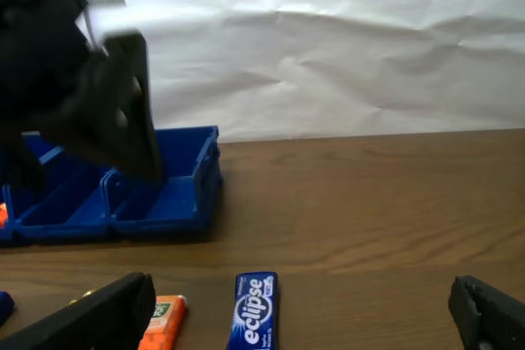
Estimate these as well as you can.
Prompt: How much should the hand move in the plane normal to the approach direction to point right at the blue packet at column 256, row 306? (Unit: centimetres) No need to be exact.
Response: Move the gripper 4 centimetres left and 15 centimetres down.

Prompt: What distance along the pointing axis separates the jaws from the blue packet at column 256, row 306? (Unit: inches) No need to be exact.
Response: Close to 4 inches.

